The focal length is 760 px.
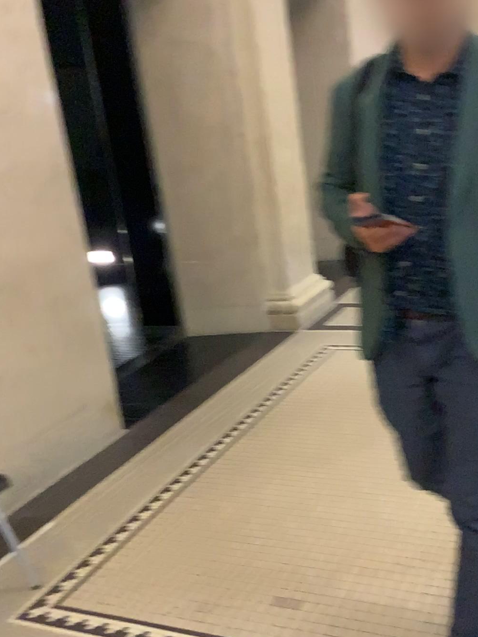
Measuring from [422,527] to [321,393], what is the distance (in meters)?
1.52

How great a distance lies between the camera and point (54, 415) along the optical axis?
11.9 ft

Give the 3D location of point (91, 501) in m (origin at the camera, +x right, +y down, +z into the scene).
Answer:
(-0.63, 0.79, 3.29)

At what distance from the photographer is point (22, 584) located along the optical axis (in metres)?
2.76

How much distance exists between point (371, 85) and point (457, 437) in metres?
0.88

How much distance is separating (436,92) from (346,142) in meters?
0.26

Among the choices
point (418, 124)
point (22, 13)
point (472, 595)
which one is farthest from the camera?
point (22, 13)

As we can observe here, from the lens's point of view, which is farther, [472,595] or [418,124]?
[472,595]

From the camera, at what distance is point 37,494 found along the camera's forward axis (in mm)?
3467

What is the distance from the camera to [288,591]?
2462 millimetres

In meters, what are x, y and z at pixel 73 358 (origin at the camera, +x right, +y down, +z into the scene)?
(-0.80, 0.19, 3.75)

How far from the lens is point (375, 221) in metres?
1.76

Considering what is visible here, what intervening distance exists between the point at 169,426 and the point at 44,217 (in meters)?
1.24

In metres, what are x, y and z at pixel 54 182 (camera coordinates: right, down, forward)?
(-0.86, -0.64, 3.62)

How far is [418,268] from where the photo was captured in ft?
5.98

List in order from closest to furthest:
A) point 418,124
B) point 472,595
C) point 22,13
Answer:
1. point 418,124
2. point 472,595
3. point 22,13

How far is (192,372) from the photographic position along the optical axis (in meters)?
4.83

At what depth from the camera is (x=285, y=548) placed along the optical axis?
272 cm

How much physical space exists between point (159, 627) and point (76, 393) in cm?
159

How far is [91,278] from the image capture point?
3.99 m

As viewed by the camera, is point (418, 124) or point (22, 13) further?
point (22, 13)

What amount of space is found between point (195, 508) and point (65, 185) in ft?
5.43
